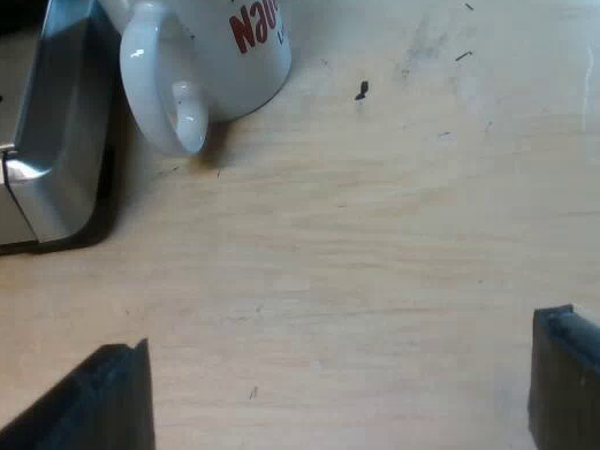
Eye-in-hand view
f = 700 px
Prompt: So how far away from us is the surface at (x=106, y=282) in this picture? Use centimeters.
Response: Around 33.5 centimeters

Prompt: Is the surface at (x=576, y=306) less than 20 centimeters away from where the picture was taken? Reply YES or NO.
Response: NO

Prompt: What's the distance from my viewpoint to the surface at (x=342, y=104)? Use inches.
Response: Around 14.3 inches

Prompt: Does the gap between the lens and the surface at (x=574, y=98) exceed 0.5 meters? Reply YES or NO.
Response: NO

